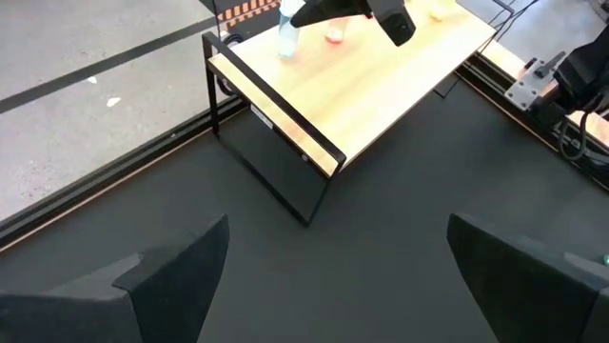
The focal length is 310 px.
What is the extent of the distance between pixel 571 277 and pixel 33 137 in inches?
69.97

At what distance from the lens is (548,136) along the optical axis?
587 millimetres

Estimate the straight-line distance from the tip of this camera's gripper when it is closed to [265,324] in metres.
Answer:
0.309

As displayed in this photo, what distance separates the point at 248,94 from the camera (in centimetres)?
33.7

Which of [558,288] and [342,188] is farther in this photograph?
[342,188]

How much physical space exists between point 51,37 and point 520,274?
2.166 m

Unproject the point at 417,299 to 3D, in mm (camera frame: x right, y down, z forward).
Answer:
(149, 169, 413)

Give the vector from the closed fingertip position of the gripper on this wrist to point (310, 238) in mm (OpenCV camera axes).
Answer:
(-5, 70, 319)

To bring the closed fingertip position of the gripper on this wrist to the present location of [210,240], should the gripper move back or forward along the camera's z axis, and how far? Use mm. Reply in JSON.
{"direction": "back", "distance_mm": 19}

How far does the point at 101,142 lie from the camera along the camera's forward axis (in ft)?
4.484

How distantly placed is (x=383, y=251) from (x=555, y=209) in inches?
13.14

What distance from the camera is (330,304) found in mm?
391

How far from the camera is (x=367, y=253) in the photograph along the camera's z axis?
17.02 inches

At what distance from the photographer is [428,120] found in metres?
0.572

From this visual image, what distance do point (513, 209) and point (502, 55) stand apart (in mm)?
393

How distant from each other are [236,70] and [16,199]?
137.1cm

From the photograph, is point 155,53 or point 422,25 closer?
point 422,25

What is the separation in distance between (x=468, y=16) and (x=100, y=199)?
1.999 ft

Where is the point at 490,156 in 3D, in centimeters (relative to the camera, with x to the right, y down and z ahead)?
(33.4, -3.2, 55.6)

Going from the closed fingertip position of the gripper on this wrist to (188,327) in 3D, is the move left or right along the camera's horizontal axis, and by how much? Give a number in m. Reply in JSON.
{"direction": "left", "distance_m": 0.041}

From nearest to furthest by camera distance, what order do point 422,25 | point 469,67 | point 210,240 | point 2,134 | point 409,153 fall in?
1. point 210,240
2. point 422,25
3. point 409,153
4. point 469,67
5. point 2,134

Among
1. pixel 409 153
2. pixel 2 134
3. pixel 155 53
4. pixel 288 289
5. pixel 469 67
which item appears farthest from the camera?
pixel 155 53

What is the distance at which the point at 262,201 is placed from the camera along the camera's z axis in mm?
442

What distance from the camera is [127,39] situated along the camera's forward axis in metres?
1.664

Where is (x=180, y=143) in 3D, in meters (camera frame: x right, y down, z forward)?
(-0.187, -0.046, 0.455)

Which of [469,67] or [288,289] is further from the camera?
[469,67]

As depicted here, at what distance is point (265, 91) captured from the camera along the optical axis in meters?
0.303
